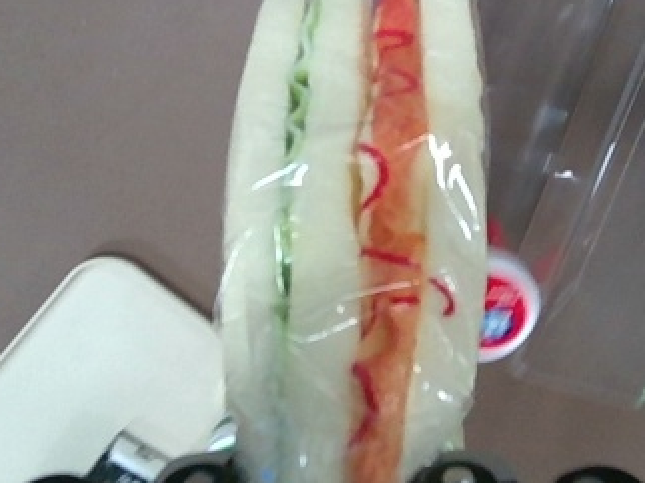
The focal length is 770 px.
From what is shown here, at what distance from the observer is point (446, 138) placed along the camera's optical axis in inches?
5.63

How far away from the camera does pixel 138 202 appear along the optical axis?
22.19 inches

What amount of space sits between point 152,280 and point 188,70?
0.518 ft

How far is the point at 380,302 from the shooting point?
13.0 centimetres

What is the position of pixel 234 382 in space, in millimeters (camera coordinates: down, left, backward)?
(23, 14, -134)

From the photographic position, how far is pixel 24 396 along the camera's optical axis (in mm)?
625

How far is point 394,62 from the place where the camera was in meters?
0.152

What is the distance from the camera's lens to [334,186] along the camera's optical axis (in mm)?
138

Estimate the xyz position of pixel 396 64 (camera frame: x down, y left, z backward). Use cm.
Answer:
(-3.6, -1.5, -15.2)

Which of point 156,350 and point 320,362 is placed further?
point 156,350

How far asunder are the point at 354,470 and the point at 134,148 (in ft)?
1.504

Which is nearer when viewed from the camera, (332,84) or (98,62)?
(332,84)

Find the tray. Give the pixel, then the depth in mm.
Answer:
[30,420], 633 mm

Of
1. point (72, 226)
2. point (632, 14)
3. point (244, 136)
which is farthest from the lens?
point (72, 226)

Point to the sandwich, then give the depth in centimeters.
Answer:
[350, 248], 13.4 centimeters

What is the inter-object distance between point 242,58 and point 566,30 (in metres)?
0.220

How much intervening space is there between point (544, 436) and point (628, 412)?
69 mm

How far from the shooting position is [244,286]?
5.40 inches

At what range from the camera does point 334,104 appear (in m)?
0.147
